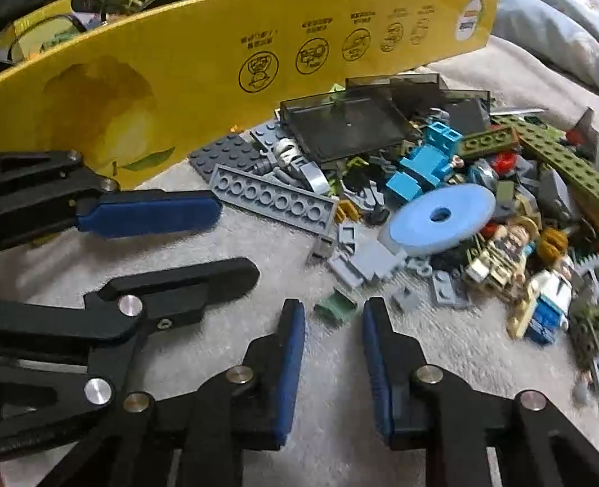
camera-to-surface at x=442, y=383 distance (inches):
2.8
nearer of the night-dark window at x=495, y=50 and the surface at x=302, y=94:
Can't see any night-dark window
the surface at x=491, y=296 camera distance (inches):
4.7
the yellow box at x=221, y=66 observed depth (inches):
6.2
